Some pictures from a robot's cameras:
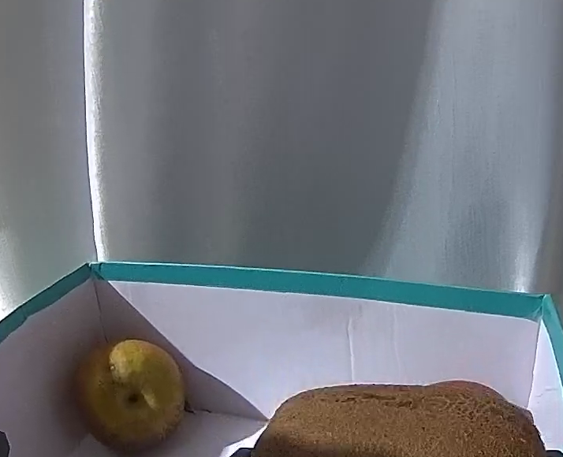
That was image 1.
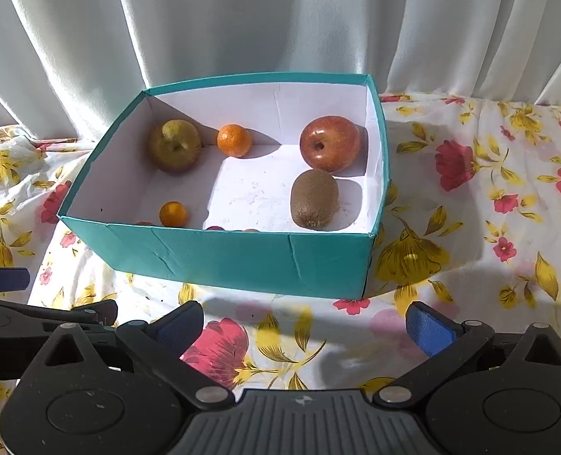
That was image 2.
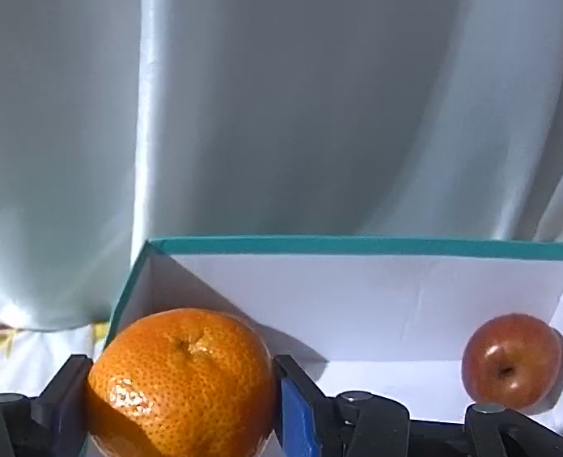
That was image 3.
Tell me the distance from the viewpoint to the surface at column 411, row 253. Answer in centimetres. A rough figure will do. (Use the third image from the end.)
39
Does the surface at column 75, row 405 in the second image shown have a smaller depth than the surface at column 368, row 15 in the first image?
Yes
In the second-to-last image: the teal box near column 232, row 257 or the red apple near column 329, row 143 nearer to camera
teal box
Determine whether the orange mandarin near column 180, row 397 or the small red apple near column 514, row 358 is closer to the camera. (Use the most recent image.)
orange mandarin
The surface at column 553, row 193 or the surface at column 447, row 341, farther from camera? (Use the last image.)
surface at column 553, row 193
